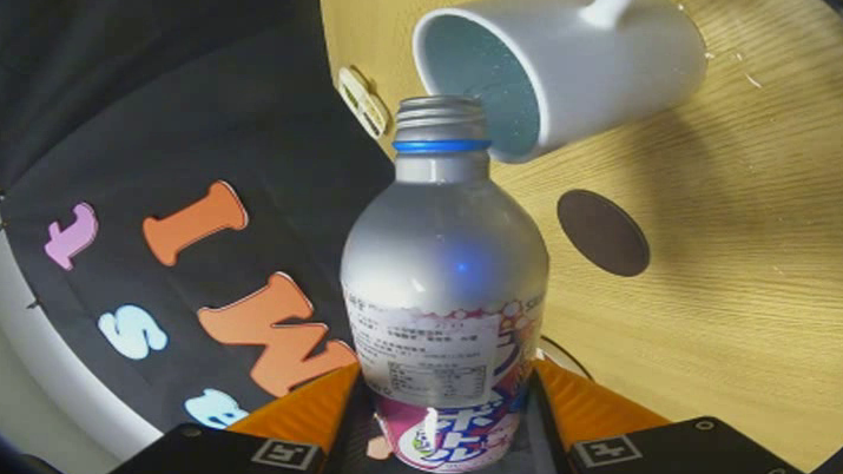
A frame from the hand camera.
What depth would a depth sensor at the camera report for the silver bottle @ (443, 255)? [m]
0.091
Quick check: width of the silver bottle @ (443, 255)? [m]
0.056
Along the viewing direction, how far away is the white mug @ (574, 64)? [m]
0.087
